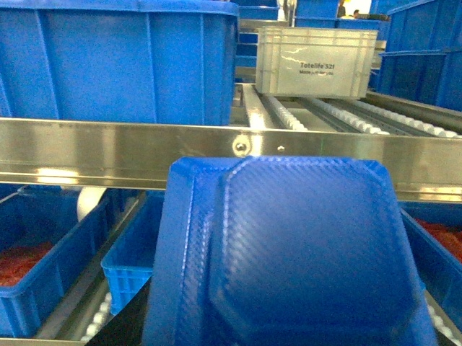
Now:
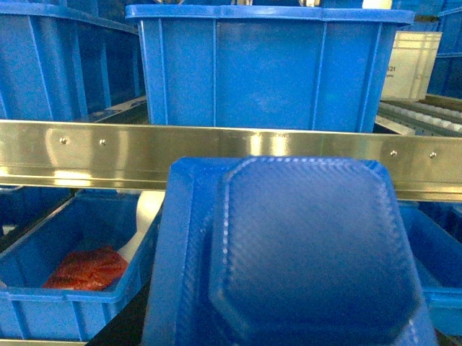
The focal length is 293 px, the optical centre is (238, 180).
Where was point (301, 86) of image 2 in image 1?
[139, 78]
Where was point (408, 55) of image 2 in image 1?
[347, 53]
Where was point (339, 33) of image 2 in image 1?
[166, 24]
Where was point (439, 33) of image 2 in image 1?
[375, 31]
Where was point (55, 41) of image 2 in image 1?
out of view
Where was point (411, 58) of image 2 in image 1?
[350, 55]
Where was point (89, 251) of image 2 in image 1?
[25, 247]
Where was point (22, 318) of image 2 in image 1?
out of view
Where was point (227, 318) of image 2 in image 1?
on the gripper
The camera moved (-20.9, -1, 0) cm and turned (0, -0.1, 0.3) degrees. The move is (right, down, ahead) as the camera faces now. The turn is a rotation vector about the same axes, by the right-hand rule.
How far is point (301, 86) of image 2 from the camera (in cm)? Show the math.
Match in image 1: (139, 78)
Lens distortion: small
With the camera's turn undone = (139, 78) rotated by (0, 0.1, -0.3) degrees = (139, 79)
Disparity in x = 139 - 301 = -162 px
Pixels from centre = 139 - 238 = -99 px
Depth = (focal length · move right - pixels from centre · move ahead) / disparity = (293 · (-20.9) - (-99) · 0) / (-162) = (-6123.7 - 0) / (-162) = -6123.7 / (-162) = 37.8 cm
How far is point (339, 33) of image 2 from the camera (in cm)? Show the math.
Match in image 1: (166, 24)
Lens distortion: small
With the camera's turn undone = (166, 24) rotated by (0, 0.1, -0.3) degrees = (166, 24)
Disparity in x = 166 - 339 = -173 px
Pixels from centre = 166 - 238 = -72 px
Depth = (focal length · move right - pixels from centre · move ahead) / disparity = (293 · (-20.9) - (-72) · 0) / (-173) = (-6123.7 - 0) / (-173) = -6123.7 / (-173) = 35.4 cm
